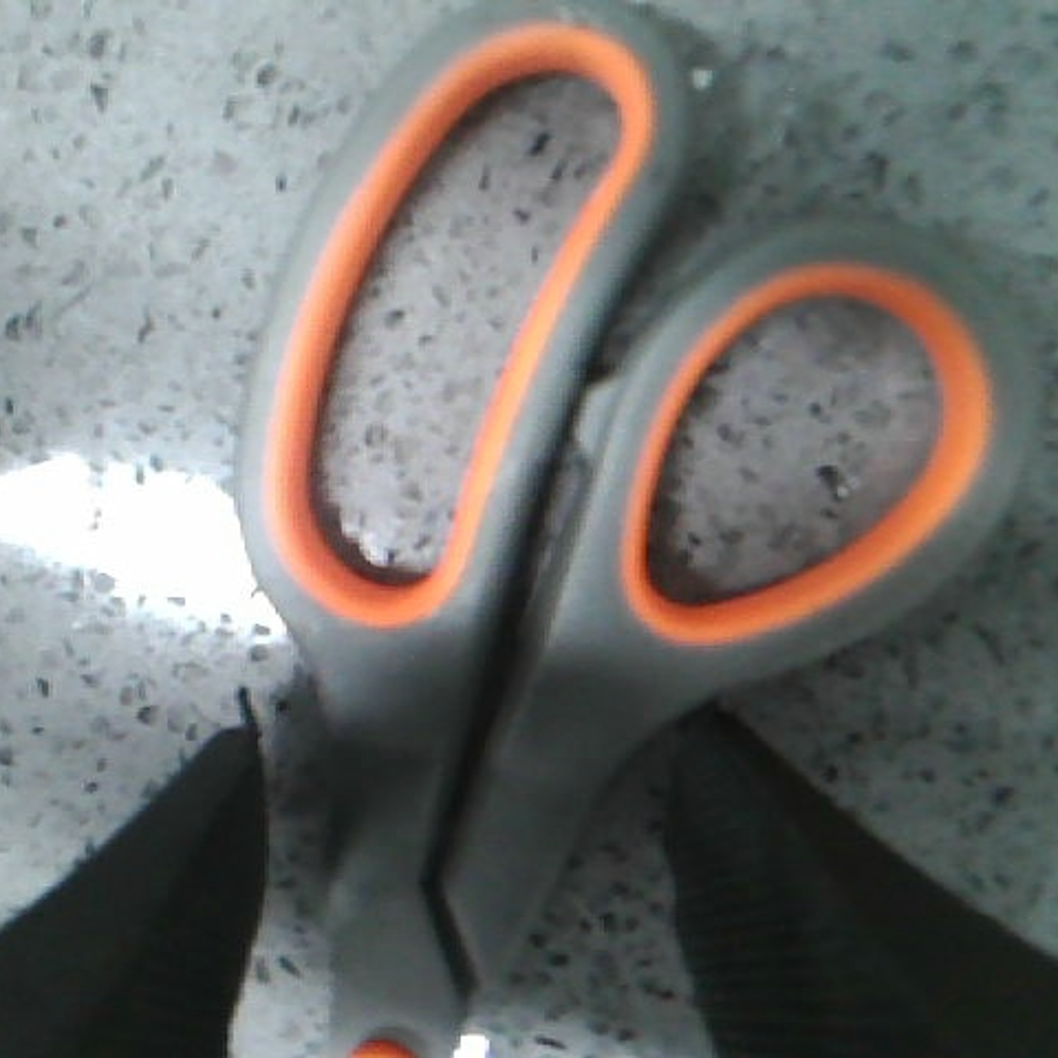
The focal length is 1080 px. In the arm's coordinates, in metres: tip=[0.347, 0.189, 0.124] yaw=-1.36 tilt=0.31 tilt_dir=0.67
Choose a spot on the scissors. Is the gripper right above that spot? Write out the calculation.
Scissors: pixel (459, 821)
Spot straight below the gripper: (483, 793)
Offset right in the picture ≈ -0.003 m
Offset up in the picture ≈ -0.003 m
Picture right, in the arm's axes = (cos(yaw), sin(yaw)) = (cos(-1.36), sin(-1.36)) = (0.209, -0.978)
Picture up, in the arm's axes = (-sin(yaw), cos(yaw)) = (0.978, 0.209)
Move = offset right × picture right + offset up × picture up = -0.003 × (0.209, -0.978) + (-0.003) × (0.978, 0.209) = (-0.004, 0.002) m
Goal = tip + move = (0.347, 0.189) + (-0.004, 0.002) = (0.343, 0.191) m
Length of the move = √((-0.004)² + 0.002²) = 0.004 m
Lined up (within 0.02 m)? 0.004 < 0.02, so yes
